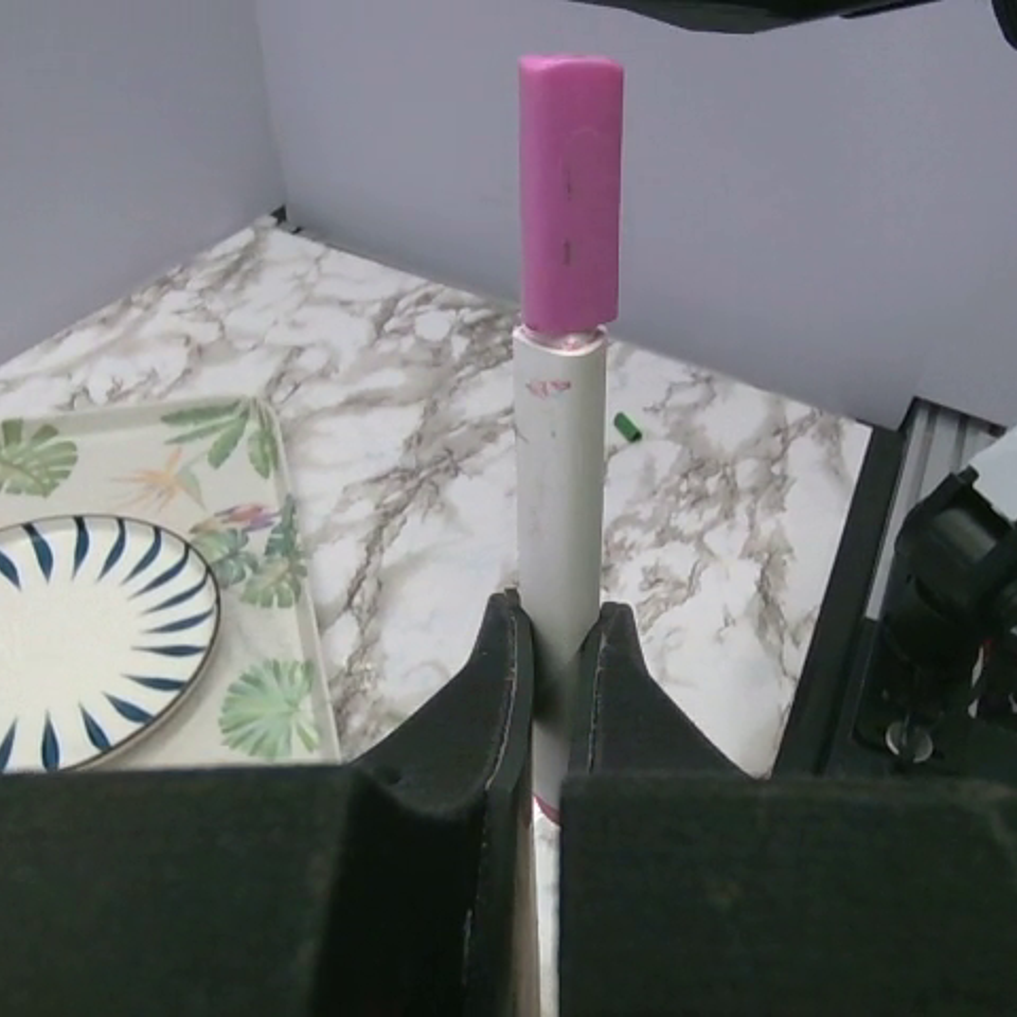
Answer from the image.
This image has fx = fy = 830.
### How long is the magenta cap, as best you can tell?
3.0 cm

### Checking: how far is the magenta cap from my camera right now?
9.0 cm

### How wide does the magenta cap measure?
1.2 cm

